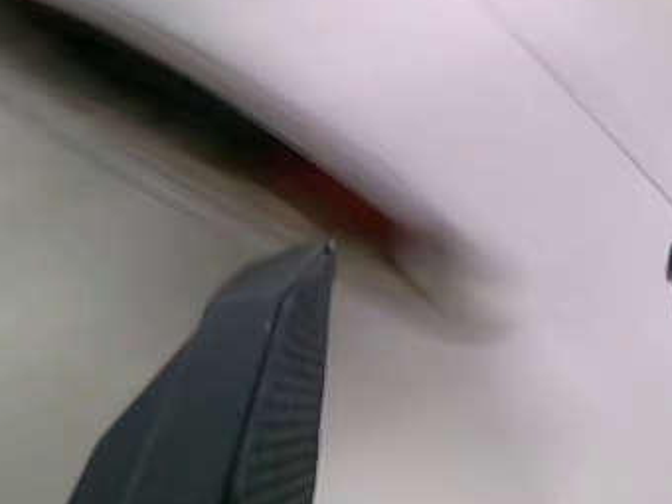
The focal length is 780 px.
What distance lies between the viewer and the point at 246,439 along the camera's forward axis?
0.216ft

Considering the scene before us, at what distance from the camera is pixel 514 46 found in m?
0.289

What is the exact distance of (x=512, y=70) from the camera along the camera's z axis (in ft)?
0.918

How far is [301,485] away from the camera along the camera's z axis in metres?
0.079

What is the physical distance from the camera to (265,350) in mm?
73
